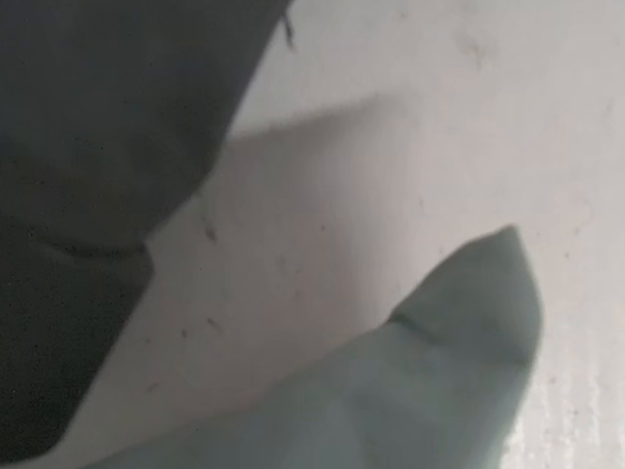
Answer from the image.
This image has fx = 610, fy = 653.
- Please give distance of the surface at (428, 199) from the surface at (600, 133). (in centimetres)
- Close to 3.0 cm.
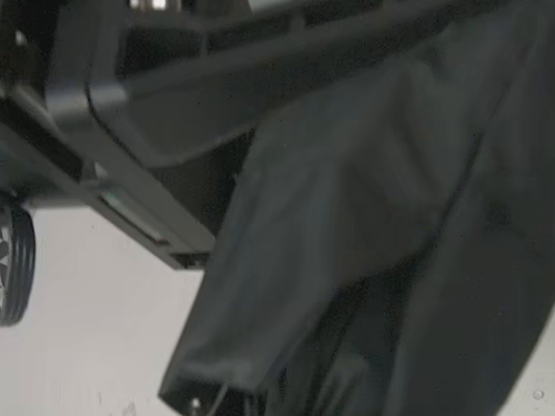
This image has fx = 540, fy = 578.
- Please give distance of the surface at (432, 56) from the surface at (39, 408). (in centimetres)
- Close to 42.8 cm.
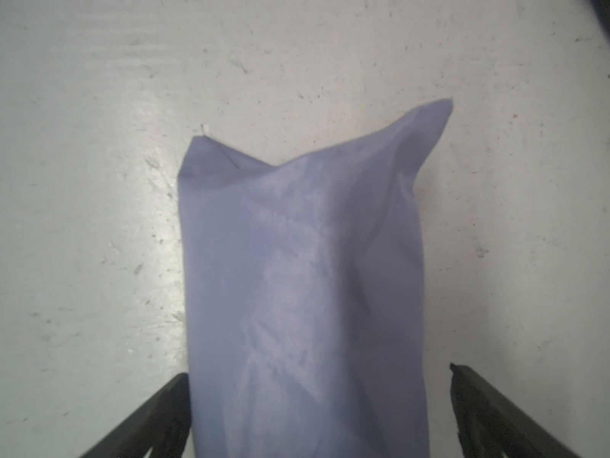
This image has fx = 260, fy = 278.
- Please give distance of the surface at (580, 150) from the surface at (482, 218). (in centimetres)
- Close to 5.9 cm.
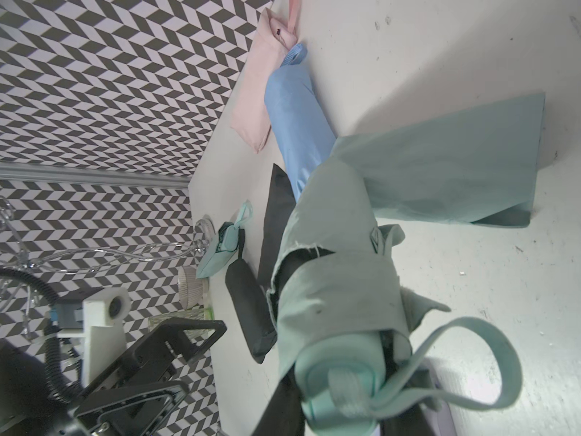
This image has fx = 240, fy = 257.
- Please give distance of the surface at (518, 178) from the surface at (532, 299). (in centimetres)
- Close to 7.4 cm.
